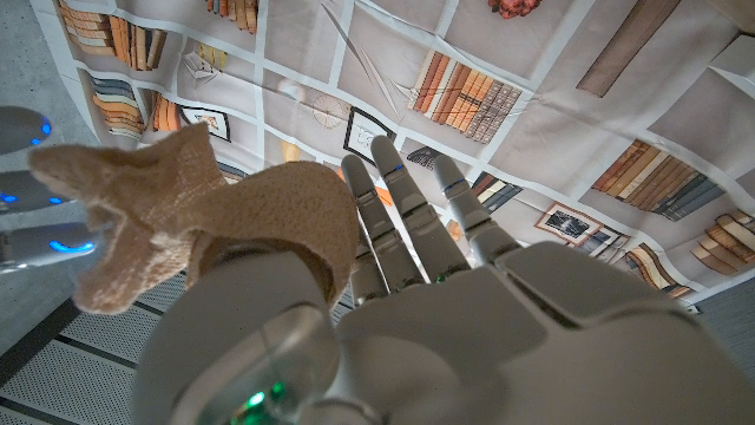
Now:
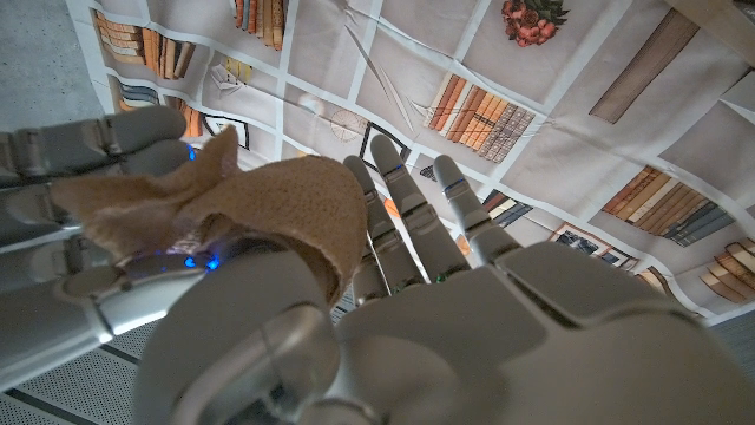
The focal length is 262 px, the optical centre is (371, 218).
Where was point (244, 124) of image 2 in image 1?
[224, 115]
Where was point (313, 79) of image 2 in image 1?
[291, 63]
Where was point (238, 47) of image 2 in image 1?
[211, 32]
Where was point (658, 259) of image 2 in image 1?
[649, 235]
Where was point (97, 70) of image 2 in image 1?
[65, 64]
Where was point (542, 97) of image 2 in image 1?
[528, 72]
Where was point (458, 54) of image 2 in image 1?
[440, 30]
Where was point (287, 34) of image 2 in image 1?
[261, 16]
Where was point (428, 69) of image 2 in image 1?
[410, 47]
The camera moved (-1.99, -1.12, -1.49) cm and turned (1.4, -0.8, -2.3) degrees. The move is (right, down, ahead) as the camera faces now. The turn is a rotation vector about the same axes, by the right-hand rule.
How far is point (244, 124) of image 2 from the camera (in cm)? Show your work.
Match in image 1: (224, 115)
Lens distortion: small, but non-square pixels can throw off triangulation
Estimated depth ≈ 66.5 cm
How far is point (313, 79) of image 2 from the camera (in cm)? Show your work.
Match in image 1: (291, 63)
Lens distortion: small, but non-square pixels can throw off triangulation
Estimated depth ≈ 55.1 cm
